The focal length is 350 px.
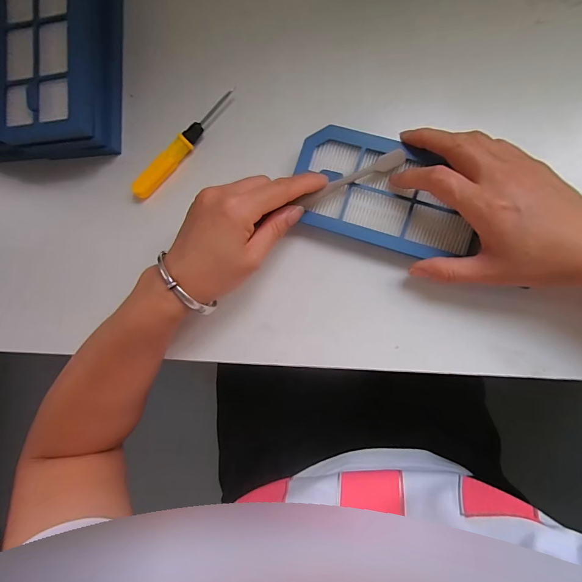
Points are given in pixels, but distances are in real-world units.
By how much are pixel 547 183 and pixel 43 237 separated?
0.612 meters

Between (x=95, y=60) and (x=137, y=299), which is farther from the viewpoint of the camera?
(x=95, y=60)

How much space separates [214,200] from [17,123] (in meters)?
0.216

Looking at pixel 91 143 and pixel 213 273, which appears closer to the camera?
pixel 213 273

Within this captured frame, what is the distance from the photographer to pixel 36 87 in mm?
305

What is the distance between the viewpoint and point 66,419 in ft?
0.955

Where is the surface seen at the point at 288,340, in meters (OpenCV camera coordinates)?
(-0.003, 0.045, 0.318)

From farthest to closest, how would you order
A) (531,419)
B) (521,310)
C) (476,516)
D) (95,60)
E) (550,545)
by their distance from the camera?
(531,419) → (95,60) → (521,310) → (476,516) → (550,545)

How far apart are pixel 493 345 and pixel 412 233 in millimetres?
116

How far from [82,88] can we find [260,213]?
21.0 cm

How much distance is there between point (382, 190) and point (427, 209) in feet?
0.135

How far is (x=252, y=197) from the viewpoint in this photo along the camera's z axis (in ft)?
0.833

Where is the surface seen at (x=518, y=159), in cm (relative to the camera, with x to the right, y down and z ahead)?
(16.2, -9.4, 24.7)

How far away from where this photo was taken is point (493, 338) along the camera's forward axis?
0.291 meters

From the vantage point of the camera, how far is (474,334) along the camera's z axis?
0.965 feet

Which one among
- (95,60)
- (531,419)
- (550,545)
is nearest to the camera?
(550,545)

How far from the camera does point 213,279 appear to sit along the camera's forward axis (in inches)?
10.35

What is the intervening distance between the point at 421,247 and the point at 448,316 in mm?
65

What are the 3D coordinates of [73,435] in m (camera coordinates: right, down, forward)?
(-0.189, 0.126, 0.302)

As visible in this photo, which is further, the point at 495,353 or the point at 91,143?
the point at 91,143

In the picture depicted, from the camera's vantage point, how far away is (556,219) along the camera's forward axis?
0.230m

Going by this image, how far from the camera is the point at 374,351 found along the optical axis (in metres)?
0.308

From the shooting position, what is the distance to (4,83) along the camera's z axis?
31.2cm
